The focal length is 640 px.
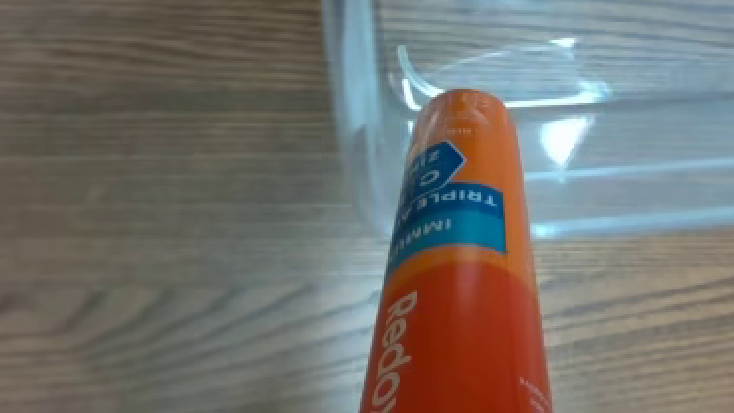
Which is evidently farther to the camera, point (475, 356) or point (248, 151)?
point (248, 151)

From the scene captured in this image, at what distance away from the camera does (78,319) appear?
0.306 m

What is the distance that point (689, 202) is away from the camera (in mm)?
282

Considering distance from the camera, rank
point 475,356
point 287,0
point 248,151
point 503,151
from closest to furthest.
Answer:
point 475,356
point 503,151
point 287,0
point 248,151

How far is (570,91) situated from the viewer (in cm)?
26.2

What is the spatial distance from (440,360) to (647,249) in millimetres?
238

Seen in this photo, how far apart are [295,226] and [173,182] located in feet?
0.174

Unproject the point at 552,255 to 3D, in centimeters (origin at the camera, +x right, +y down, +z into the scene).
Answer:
(8.8, 2.3, 29.3)

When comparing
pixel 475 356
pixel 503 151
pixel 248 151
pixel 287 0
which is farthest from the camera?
pixel 248 151

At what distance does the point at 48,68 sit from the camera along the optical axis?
0.855ft

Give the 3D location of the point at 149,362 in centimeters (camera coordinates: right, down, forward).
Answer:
(-10.1, 7.4, 31.6)

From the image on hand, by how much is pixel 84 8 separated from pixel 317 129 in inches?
3.70

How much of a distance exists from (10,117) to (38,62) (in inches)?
1.02

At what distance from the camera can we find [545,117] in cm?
26.7

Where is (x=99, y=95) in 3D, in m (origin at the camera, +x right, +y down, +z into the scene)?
(-0.102, -0.043, 0.265)

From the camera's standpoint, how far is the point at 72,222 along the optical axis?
0.939 feet

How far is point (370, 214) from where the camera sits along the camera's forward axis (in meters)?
0.285

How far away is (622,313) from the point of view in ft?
1.007

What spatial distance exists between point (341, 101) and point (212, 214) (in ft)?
0.244

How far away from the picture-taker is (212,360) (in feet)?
1.036

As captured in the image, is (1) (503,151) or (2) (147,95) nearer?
(1) (503,151)

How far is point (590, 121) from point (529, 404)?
0.206 m

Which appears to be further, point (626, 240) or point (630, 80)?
point (626, 240)
